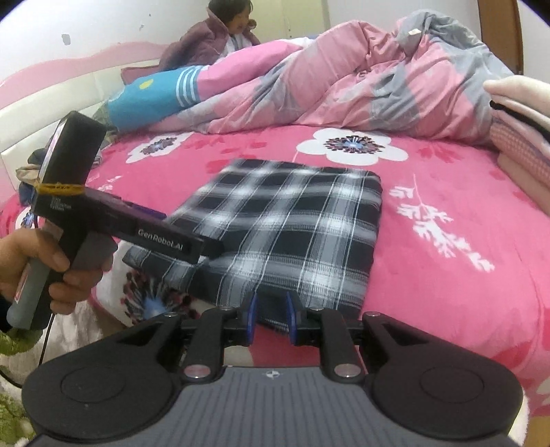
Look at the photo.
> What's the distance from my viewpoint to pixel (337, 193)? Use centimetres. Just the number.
26.8
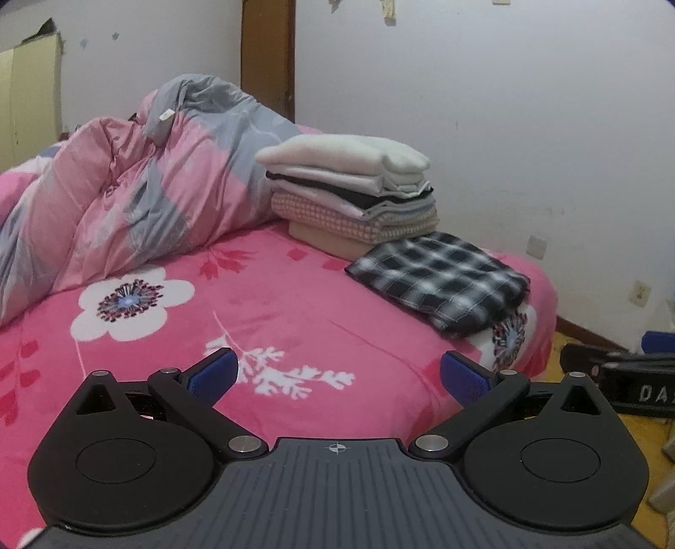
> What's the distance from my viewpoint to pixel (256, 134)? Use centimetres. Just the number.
76.9
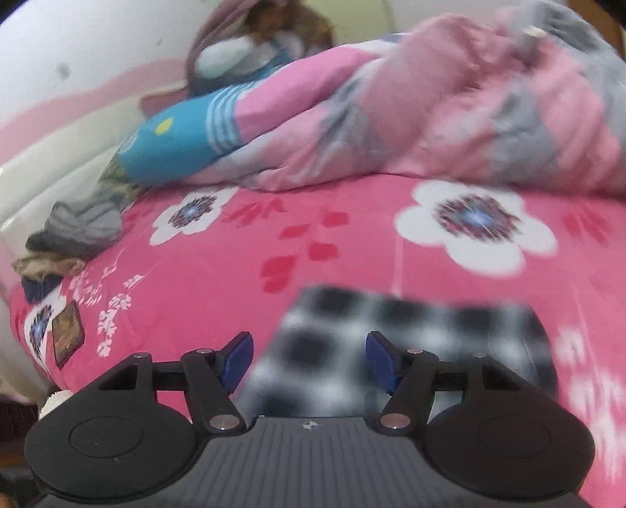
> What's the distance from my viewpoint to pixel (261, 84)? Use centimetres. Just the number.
60.2
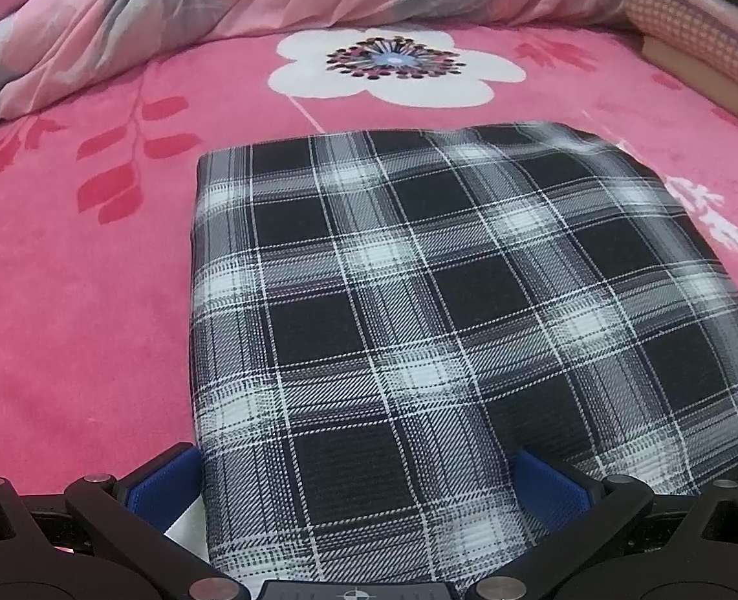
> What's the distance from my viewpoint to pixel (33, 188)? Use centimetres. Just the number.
30.6
